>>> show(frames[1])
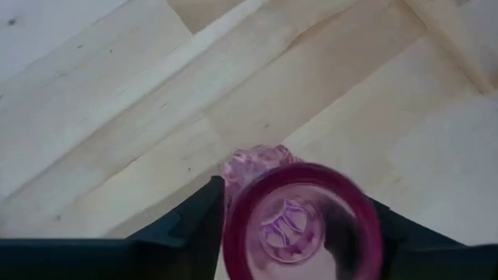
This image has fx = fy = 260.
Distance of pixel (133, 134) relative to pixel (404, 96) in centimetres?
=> Straight line: 18.7 centimetres.
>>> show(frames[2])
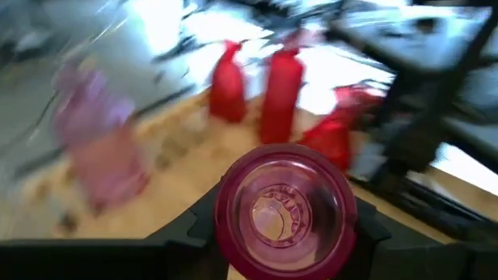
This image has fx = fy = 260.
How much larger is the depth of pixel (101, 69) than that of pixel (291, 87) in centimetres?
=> 230.7 centimetres farther.
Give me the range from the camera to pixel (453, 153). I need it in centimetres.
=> The depth is 63.1 centimetres.
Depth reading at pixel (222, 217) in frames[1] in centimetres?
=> 8.8 centimetres or so.
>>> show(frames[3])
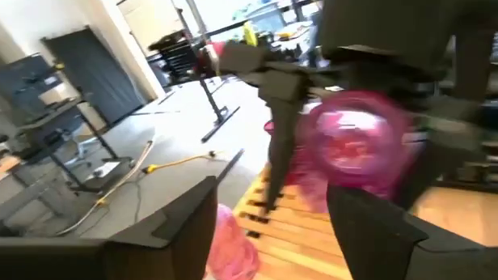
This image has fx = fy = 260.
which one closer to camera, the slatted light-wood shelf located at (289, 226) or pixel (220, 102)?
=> The slatted light-wood shelf located at (289, 226) is nearer.
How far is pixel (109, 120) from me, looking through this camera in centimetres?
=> The camera is 475.3 centimetres from pixel (109, 120).
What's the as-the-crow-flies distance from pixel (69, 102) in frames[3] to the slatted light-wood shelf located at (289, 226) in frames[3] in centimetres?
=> I'd say 299.6 centimetres.
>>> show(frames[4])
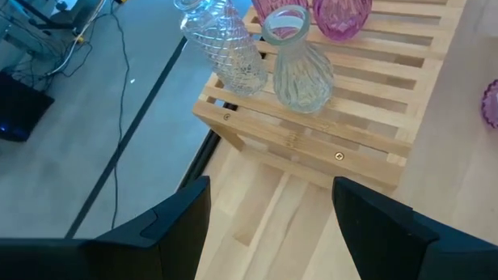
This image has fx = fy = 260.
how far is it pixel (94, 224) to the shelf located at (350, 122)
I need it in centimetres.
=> 182.2 centimetres or so.
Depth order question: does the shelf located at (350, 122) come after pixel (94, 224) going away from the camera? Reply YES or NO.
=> NO
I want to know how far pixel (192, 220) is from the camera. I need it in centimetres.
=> Somewhere near 7.8 centimetres.
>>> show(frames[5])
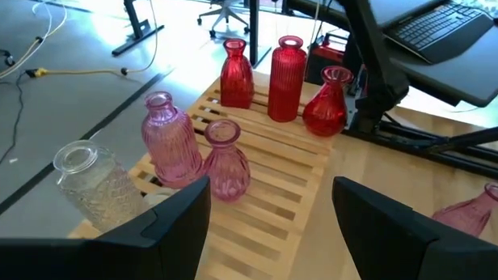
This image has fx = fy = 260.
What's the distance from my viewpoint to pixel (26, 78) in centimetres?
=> It's 232.8 centimetres away.
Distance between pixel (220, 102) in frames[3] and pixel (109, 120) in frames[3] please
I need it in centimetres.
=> That's roughly 244.5 centimetres.
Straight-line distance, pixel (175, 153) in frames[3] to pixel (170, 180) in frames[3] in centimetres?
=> Around 53.1 centimetres.
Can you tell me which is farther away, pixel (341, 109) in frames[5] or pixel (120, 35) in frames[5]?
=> The farther one is pixel (120, 35) in frames[5].
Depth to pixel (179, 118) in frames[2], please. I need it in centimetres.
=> Roughly 37.8 centimetres from the viewpoint.
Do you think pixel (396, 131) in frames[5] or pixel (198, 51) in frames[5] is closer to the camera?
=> I'd say pixel (396, 131) in frames[5].
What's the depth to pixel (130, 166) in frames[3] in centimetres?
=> Its depth is about 313.2 centimetres.
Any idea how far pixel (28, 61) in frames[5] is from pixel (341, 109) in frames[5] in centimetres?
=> Roughly 323.0 centimetres.
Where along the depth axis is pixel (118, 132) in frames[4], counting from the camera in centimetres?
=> 185.9 centimetres.
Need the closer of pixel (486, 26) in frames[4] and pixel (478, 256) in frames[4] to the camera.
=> Pretty sure it's pixel (478, 256) in frames[4].
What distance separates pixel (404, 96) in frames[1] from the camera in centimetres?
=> I'd estimate 18.3 centimetres.
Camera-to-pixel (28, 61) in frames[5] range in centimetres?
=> It's roughly 253.5 centimetres from the lens.
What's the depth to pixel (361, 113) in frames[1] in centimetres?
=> Roughly 18.0 centimetres from the viewpoint.
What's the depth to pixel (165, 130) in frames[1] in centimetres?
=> It's roughly 17.3 centimetres from the lens.
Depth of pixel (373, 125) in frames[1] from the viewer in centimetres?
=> Pixel (373, 125) in frames[1] sits about 18.0 centimetres away.
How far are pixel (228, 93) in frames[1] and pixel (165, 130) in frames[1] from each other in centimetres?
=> I get 4.8 centimetres.
